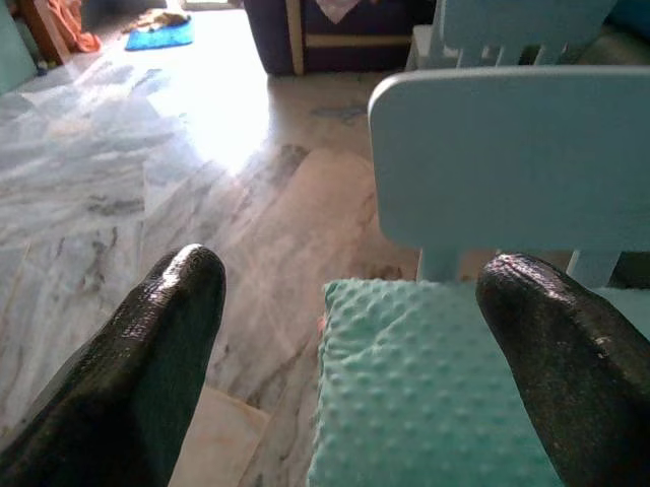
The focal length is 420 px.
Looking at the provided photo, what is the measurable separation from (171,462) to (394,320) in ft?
1.18

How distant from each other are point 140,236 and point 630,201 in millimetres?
1125

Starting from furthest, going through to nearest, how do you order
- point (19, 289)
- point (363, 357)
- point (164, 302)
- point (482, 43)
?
point (19, 289) > point (482, 43) > point (363, 357) > point (164, 302)

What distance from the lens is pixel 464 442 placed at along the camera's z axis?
0.33 meters

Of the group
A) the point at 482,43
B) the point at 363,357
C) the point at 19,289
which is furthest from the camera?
the point at 19,289

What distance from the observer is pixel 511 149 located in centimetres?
40.3

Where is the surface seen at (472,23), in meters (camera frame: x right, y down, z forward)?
(0.304, -0.455, 0.853)

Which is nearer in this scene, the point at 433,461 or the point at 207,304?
the point at 207,304

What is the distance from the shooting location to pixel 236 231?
1164 millimetres

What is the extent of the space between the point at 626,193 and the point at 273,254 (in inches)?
32.27

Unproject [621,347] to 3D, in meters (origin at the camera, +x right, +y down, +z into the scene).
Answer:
(0.045, 0.016, 0.062)

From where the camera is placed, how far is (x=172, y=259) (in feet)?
0.30

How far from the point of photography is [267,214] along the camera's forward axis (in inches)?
47.76

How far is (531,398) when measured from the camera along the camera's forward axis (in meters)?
0.08

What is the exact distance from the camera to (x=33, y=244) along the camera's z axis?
3.777 feet

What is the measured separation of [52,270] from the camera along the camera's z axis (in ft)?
3.55

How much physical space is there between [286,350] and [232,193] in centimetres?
58.9

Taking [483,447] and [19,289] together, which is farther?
[19,289]

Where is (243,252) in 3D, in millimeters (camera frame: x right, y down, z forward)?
(-230, 31, 1109)

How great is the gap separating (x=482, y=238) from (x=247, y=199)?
91.5 cm

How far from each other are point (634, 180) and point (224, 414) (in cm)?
77.0

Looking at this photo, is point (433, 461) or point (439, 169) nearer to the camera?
point (433, 461)

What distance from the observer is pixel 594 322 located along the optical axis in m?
0.07
